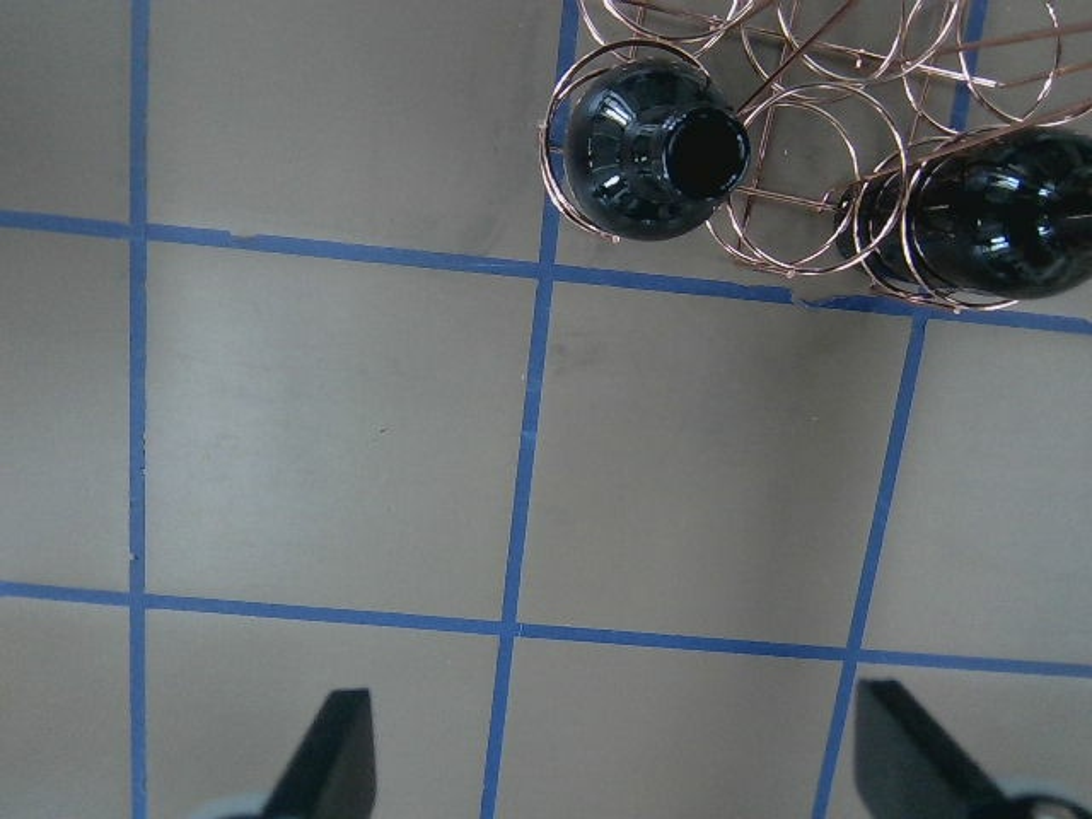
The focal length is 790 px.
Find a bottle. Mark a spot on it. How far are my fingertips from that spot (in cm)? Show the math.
Where the fingertips would meet: at (607, 695), depth ≈ 16.0 cm
Bottle: at (657, 149), depth ≈ 23.3 cm
Forward = object depth − fingertip depth = 23.3 − 16.0 = 7.3 cm
Right of the fingertips ≈ 2.0 cm
Down from the fingertips ≈ -13.4 cm
Total distance = √(forward² + right² + down²) = √(7.3² + 2.0² + (-13.4)²) = 15.4 cm
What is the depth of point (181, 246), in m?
0.475
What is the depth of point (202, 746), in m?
0.548
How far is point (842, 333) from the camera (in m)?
0.499
